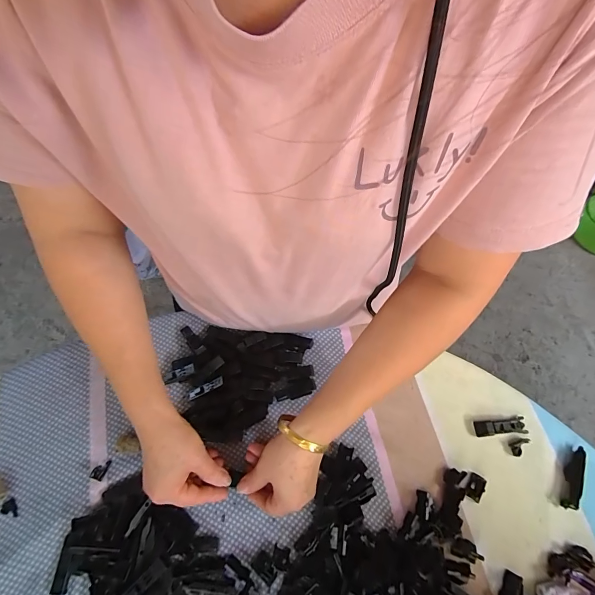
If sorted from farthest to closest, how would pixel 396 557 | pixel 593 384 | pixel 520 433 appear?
1. pixel 593 384
2. pixel 520 433
3. pixel 396 557

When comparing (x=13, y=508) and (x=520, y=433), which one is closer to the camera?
(x=13, y=508)

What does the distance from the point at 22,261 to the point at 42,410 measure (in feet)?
4.203

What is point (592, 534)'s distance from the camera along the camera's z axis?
40.2cm

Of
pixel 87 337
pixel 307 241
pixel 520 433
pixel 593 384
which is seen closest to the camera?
pixel 307 241

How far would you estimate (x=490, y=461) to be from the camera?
0.422m

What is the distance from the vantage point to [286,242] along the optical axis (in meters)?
0.237

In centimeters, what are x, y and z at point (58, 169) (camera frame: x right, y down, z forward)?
(-16.5, -8.8, 24.0)

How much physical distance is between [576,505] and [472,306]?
30.5cm

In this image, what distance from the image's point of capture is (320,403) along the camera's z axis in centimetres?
33.4

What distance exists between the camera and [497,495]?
0.411 m

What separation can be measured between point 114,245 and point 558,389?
1582mm

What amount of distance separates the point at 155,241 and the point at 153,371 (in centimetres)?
13.8

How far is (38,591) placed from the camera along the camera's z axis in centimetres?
35.4

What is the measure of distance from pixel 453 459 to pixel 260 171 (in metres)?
0.405

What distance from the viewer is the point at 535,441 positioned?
433 mm

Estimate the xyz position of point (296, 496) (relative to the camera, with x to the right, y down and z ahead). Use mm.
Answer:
(-1, 192, 338)

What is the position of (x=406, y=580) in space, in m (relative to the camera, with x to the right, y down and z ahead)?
(0.109, 0.284, 0.351)

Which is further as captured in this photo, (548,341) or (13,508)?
(548,341)

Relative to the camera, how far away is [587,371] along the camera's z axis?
1.368 m

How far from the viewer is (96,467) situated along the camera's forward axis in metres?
0.397

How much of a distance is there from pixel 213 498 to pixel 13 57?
388 mm
